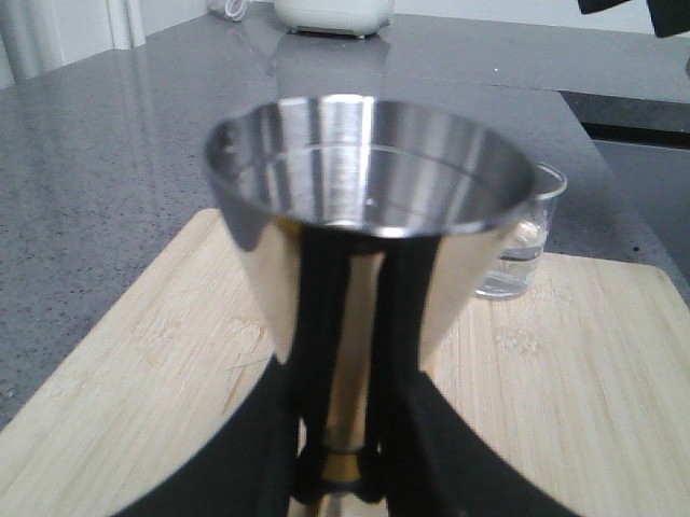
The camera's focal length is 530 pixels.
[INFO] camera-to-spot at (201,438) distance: 19cm.
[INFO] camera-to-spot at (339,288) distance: 6cm.
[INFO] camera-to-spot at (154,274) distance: 27cm.
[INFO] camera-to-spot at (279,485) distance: 7cm.
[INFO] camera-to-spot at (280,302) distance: 7cm.
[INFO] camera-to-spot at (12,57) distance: 61cm.
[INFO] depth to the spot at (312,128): 9cm.
